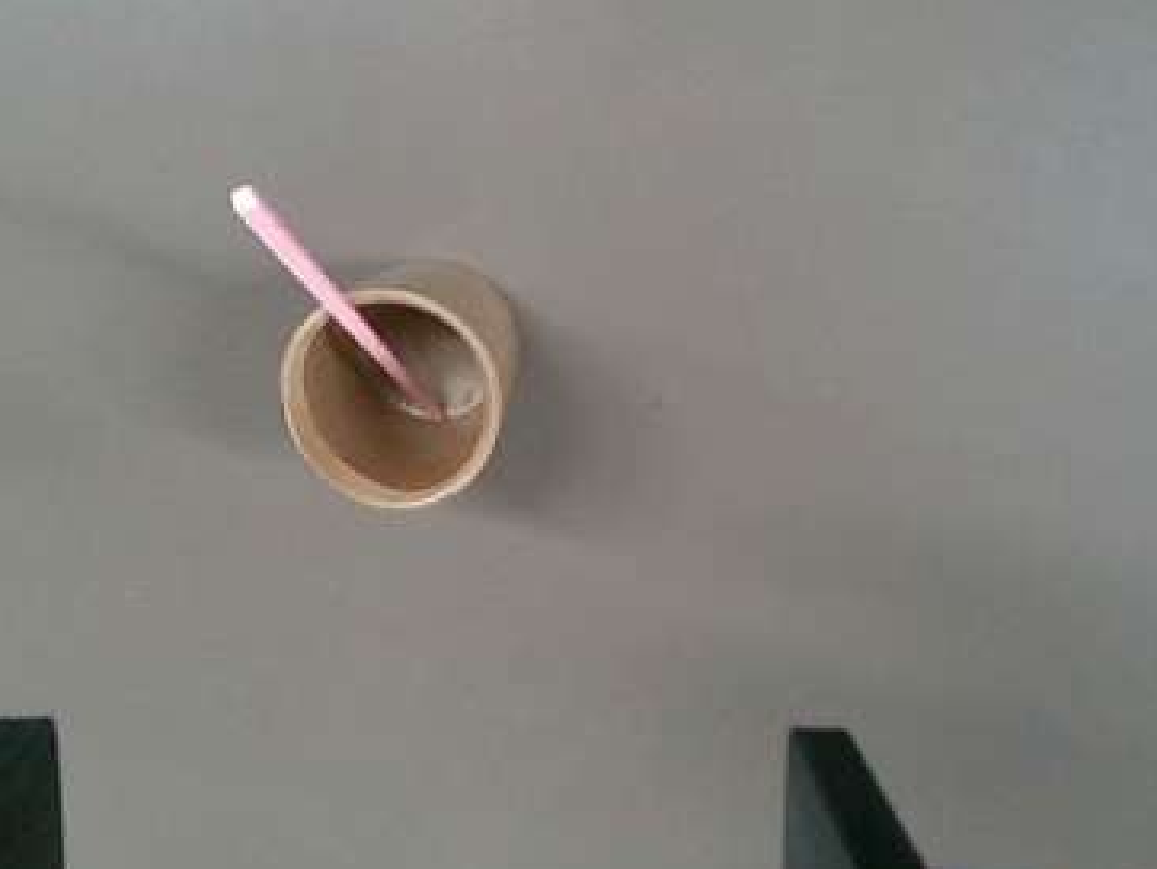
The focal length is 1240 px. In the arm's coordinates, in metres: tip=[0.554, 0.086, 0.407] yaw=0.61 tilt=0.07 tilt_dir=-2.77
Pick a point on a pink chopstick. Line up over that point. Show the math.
Pink chopstick: pixel (257, 212)
Spot straight below the gripper: (542, 345)
Error right in the picture ≈ -0.079 m
Error up in the picture ≈ 0.067 m
Picture right, in the arm's axes = (cos(yaw), sin(yaw)) = (cos(0.61), sin(0.61)) = (0.820, 0.573)
Picture up, in the arm's axes = (-sin(yaw), cos(yaw)) = (-0.573, 0.820)
Move = error right × picture right + error up × picture up = -0.079 × (0.820, 0.573) + 0.067 × (-0.573, 0.820) = (-0.103, 0.010) m
Target = tip + move = (0.554, 0.086) + (-0.103, 0.010) = (0.451, 0.096) m
Length of the move = √((-0.103)² + 0.010²) = 0.103 m
Lined up already (within 0.02 m)? 0.103 ≥ 0.02, so no
